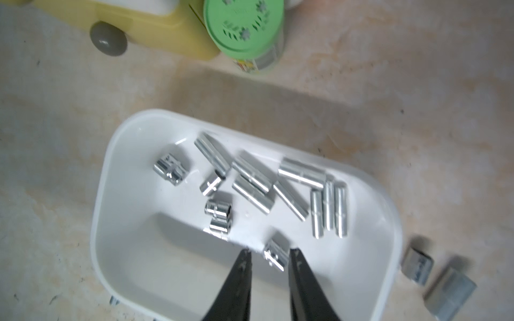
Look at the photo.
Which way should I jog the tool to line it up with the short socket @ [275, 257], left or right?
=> right
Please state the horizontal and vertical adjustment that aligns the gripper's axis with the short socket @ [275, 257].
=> 1 centimetre right, 10 centimetres down
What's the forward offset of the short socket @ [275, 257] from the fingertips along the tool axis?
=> 7 centimetres
